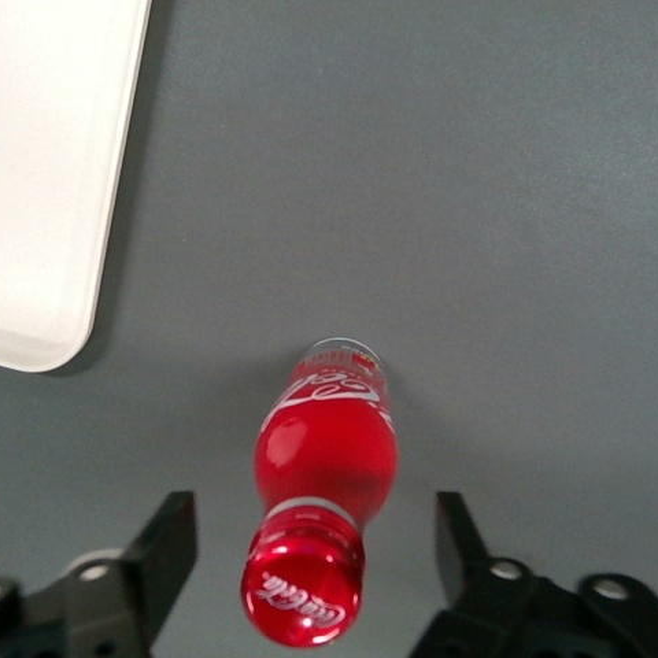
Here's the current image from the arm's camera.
Based on the wrist camera, what up or down move of the end effector aligns it with the bottle at (x=324, y=468)? Round it.
Answer: Up: 0.01 m.
Give the straight-line distance between the pale pinkish-beige tray at (x=8, y=165) and the tool tip. Round it.
Answer: ~0.25 m.
Robot, how far forward along the gripper's pointing direction is the bottle at (x=324, y=468) from your fingertips? Round it.
Answer: ~0.01 m.
